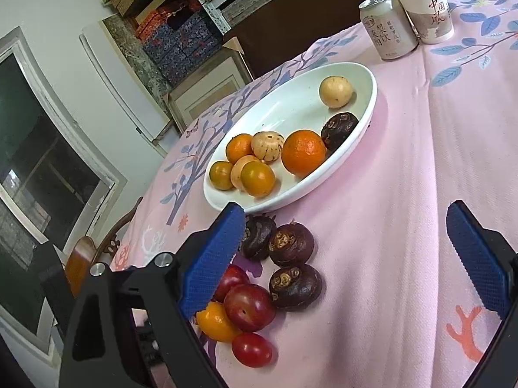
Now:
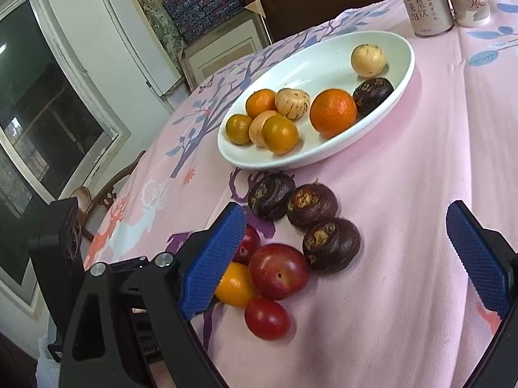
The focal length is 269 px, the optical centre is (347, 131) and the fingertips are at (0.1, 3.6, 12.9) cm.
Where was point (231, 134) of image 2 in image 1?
[215, 181]
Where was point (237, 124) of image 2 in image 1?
[219, 171]
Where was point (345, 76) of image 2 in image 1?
[317, 110]
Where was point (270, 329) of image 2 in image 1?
[255, 357]
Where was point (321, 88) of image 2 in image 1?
[292, 128]
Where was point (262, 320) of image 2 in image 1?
[247, 351]
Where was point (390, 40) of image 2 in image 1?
[354, 70]
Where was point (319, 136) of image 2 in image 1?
[294, 177]
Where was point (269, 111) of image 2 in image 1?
[247, 156]
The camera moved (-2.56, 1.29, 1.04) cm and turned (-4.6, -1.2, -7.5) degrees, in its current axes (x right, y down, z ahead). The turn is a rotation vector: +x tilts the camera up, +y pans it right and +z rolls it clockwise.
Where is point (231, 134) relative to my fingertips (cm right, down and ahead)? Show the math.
Same point in image 1: (215, 181)
Lens distortion: too large to triangulate
Depth: about 29.9 cm
Right of the camera: about -13.8 cm
Down from the camera: about 0.4 cm
Offset = (right, down, depth) - fingertips = (-13.8, 0.4, 29.9) - (0.1, 3.6, 12.9) = (-13.9, -3.2, 17.0) cm
Between the fingers? no
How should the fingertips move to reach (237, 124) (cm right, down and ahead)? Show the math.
Same point in image 1: (219, 171)
Lens distortion: too large to triangulate
Depth: about 29.9 cm
Right of the camera: about -12.9 cm
Down from the camera: about -0.8 cm
Offset = (right, down, depth) - fingertips = (-12.9, -0.8, 29.9) - (0.1, 3.6, 12.9) = (-13.0, -4.4, 17.0) cm
Between the fingers? no
